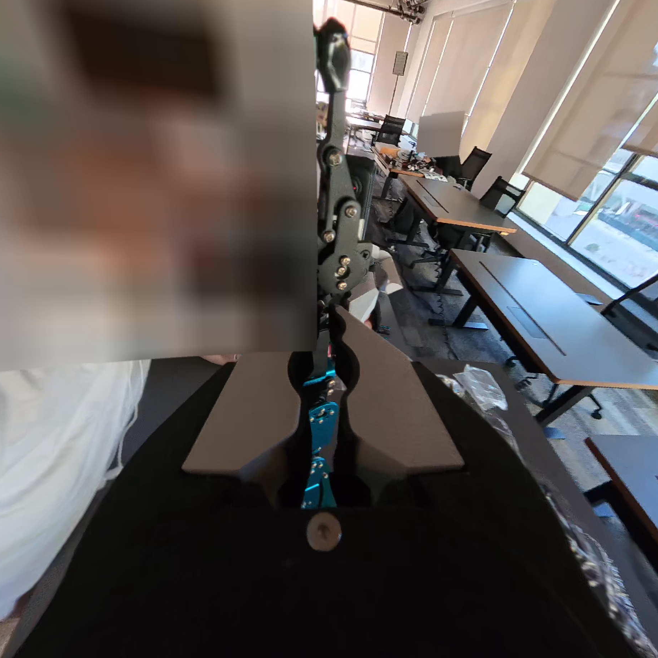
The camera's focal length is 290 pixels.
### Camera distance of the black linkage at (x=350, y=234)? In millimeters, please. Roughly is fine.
132

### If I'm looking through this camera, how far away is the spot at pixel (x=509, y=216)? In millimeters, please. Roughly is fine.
4364

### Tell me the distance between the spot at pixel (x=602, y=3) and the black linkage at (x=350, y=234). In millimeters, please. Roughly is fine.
5522

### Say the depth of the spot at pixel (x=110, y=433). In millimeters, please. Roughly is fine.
344

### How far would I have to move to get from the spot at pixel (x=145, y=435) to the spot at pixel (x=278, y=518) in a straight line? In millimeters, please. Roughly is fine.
481

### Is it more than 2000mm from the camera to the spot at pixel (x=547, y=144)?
Yes.

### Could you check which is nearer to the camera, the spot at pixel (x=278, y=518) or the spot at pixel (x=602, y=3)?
spot at pixel (x=278, y=518)

